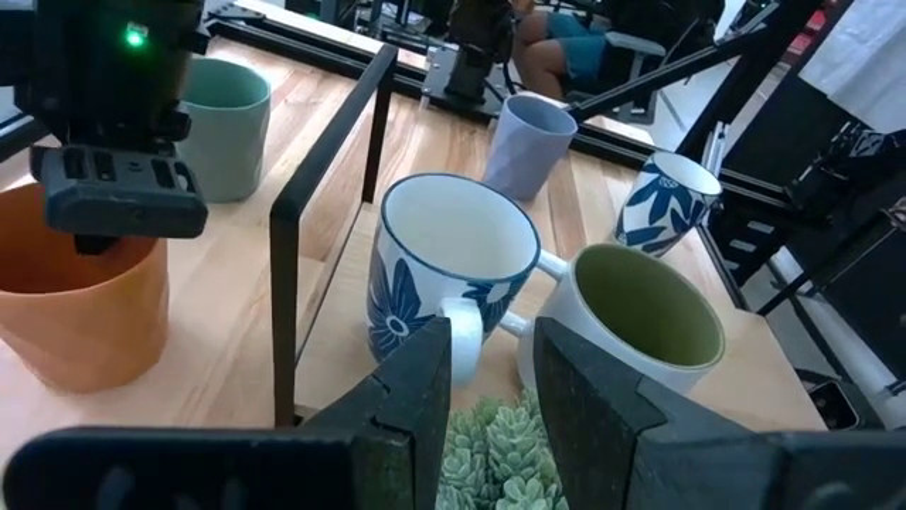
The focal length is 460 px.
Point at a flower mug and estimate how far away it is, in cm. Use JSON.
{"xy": [457, 245], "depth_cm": 25.8}
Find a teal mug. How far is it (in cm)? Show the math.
Pixel: (224, 91)
Endpoints: (215, 201), (231, 63)
Size in the image = √((231 - 215)² + (201 - 63)²) = 139 px
Real size ≈ 12.3 cm
Distance from the camera = focal length · real size / size in the image = 460 · 12.3 / 139 = 40.7 cm
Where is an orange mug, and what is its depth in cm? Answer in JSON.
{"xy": [82, 303], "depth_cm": 21.9}
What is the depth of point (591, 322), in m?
0.242
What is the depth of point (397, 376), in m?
0.074
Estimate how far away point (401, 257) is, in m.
0.213
